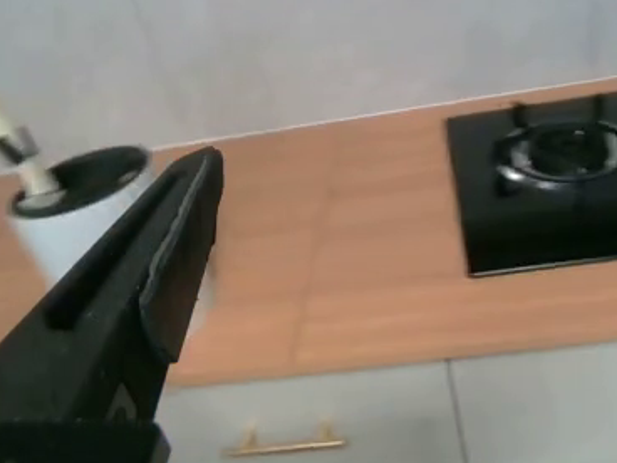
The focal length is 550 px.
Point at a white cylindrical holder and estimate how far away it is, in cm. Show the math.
Position in the image: (104, 178)
Endpoints: (27, 247), (128, 146)
Size in pixels = √((128 − 27)² + (247 − 146)²) = 143 px
True size ≈ 14.0 cm
Depth = focal length × true size / size in pixels = 550 × 14.0 / 143 = 53.8 cm
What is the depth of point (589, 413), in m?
0.685
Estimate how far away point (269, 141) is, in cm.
101.8
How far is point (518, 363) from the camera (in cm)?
61.4
